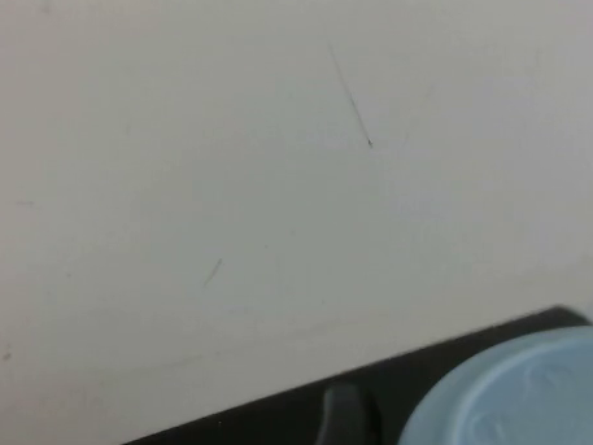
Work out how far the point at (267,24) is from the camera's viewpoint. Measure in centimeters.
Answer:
49.3
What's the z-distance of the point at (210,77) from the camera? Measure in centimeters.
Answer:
49.6
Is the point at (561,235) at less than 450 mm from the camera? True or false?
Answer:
false
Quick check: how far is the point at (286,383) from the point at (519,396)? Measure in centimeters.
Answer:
64.3
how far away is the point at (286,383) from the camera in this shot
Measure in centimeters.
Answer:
72.4
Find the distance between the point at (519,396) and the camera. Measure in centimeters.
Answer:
9.5
